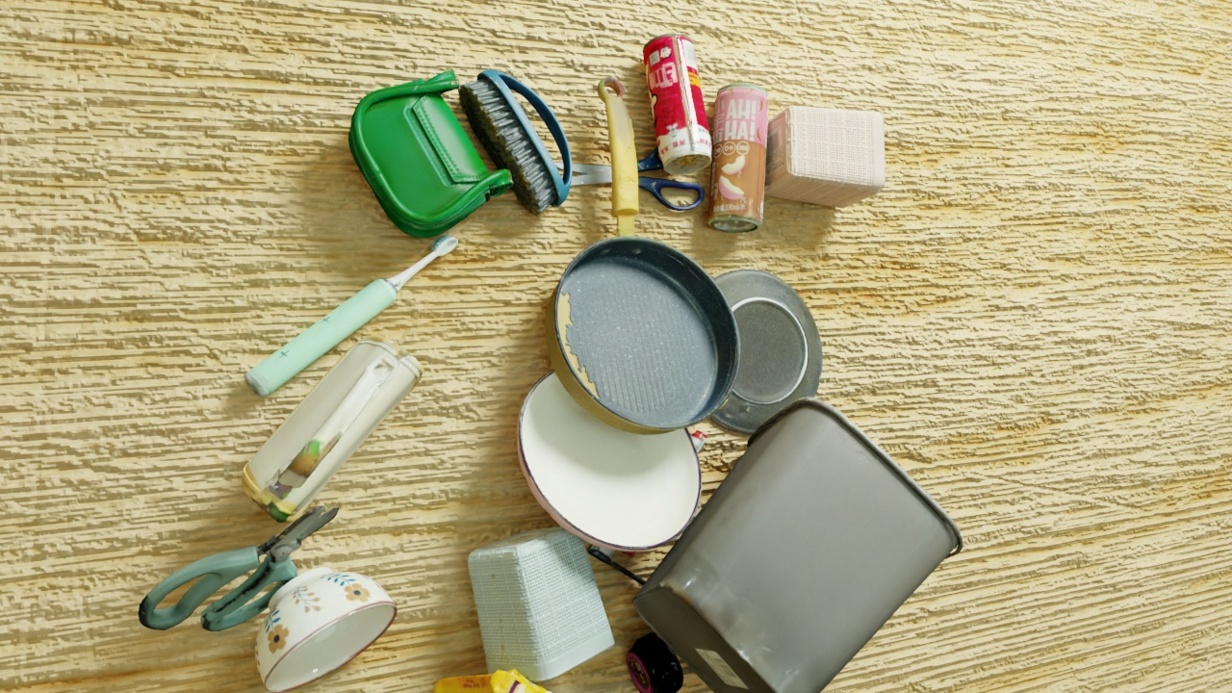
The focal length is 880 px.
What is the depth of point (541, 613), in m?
0.737
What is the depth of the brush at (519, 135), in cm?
84.3
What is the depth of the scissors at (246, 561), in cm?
67.0
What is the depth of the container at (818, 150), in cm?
95.2
